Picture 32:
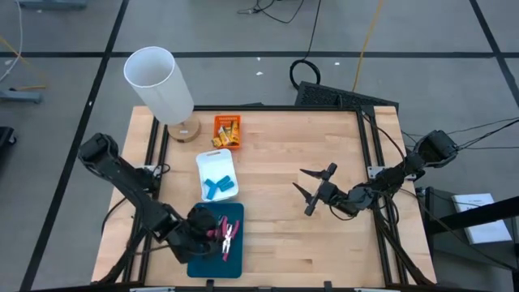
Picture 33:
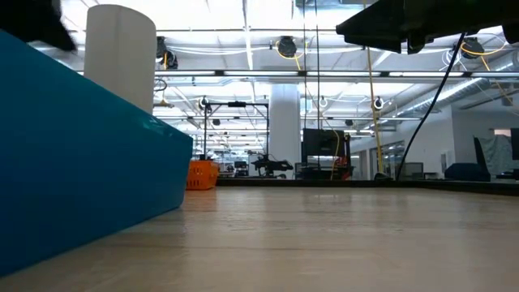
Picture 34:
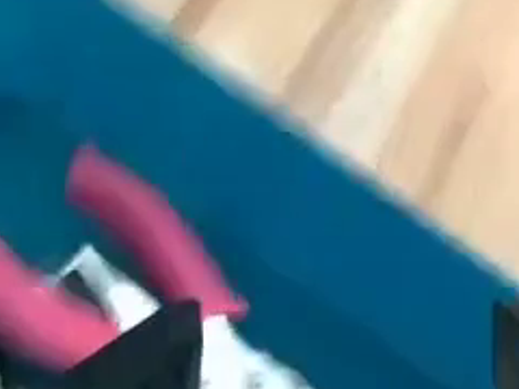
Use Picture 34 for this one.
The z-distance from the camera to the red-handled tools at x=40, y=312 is 7.7 in.
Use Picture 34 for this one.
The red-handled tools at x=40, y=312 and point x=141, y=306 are 1.2 in apart.
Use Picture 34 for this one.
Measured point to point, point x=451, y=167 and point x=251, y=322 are 4.3 in apart.
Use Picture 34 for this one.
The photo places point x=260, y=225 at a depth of 9.4 in.
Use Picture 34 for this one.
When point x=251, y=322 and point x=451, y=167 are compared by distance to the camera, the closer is point x=251, y=322.
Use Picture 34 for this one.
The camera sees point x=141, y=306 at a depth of 8.3 in.
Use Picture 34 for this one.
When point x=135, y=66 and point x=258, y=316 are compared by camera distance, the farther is point x=258, y=316.
